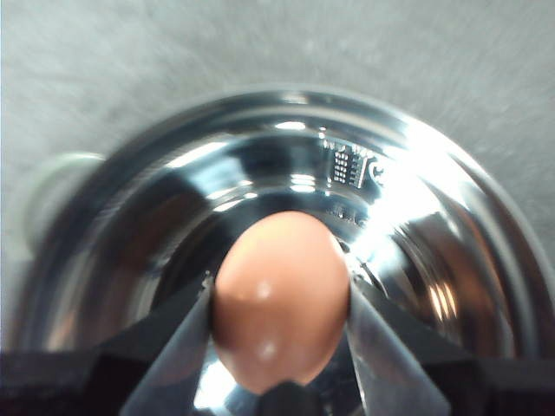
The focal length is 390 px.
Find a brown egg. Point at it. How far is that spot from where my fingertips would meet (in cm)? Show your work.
Where the fingertips would meet: pixel (284, 282), depth ≈ 13.4 cm
Brown egg: pixel (280, 301), depth ≈ 10.7 cm
Ahead = object depth - fingertip depth = 10.7 - 13.4 = -2.7 cm
Right of the fingertips ≈ -0.1 cm
Down from the fingertips ≈ 0.0 cm
Distance = √(ahead² + right² + down²) = √((-2.7)² + (-0.1)² + 0.0²) = 2.7 cm
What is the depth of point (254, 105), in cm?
19.1
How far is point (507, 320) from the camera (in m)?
0.16
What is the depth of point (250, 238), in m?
0.12
